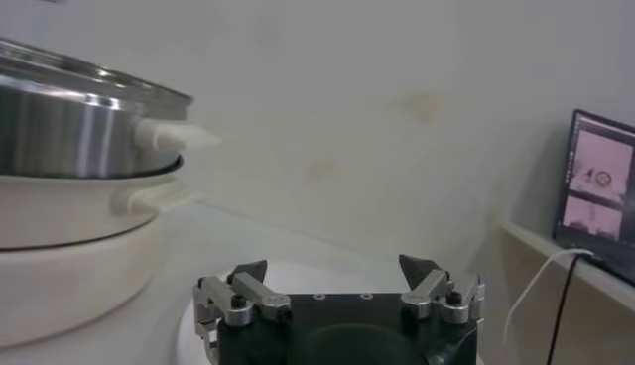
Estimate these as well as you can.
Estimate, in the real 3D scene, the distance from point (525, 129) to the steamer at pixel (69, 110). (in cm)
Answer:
about 74.5 cm
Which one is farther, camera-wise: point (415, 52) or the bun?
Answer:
I'd need a view that shows the bun, and this one doesn't.
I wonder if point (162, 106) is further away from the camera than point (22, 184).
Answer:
yes
